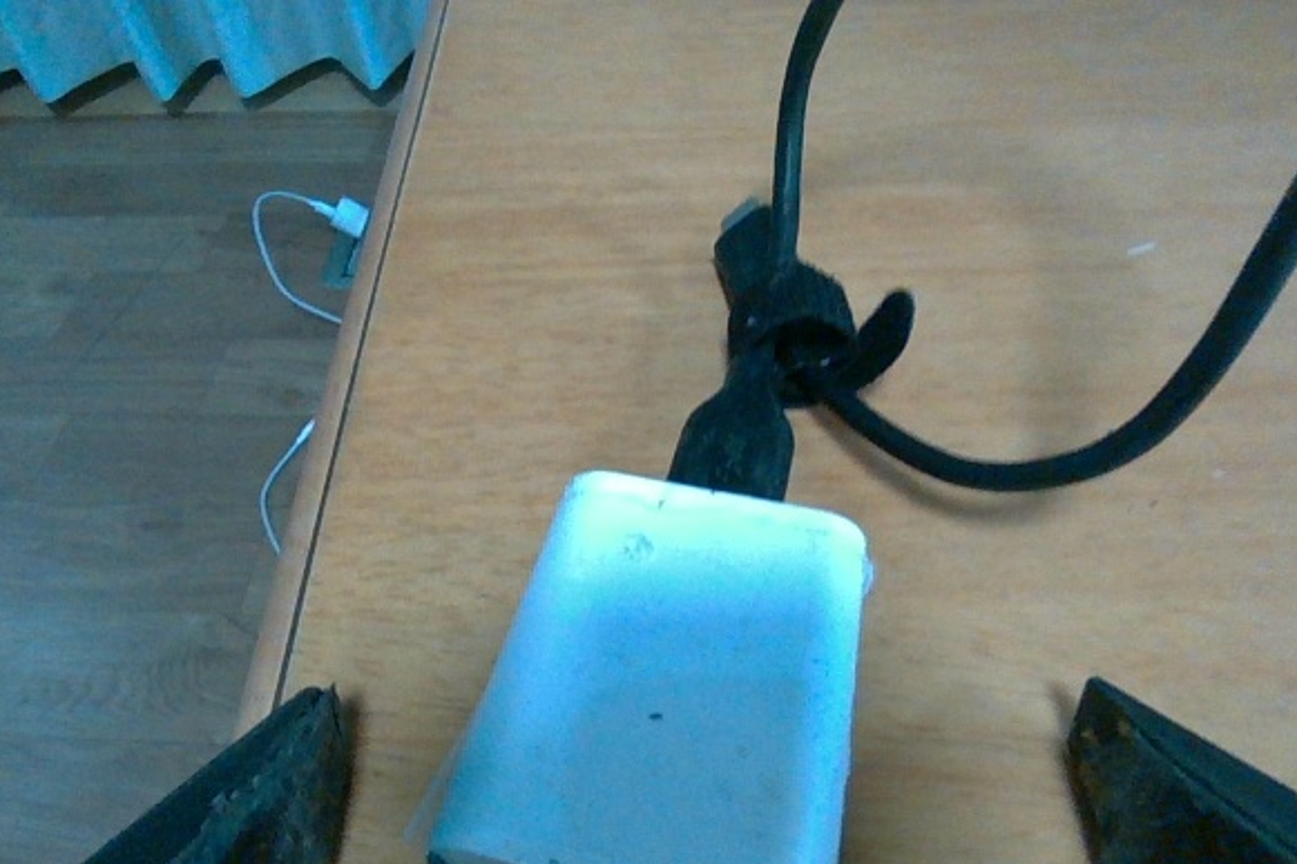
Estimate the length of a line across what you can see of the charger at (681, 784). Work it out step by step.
Actual size: about 3.8 cm
Edge pixels: (456, 759), (842, 802)
Apparent size = sqrt((842 - 456)^2 + (802 - 759)^2) = 388 px
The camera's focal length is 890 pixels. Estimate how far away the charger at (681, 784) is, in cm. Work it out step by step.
Distance = focal length * actual size / apparent size = 890 * 3.8 / 388 = 8.7 cm
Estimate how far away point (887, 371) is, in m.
0.148
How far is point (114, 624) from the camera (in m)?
0.731
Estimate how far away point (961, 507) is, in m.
0.131
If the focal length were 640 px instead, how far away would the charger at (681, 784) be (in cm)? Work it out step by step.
Distance = focal length * actual size / apparent size = 640 * 3.8 / 388 = 6.3 cm
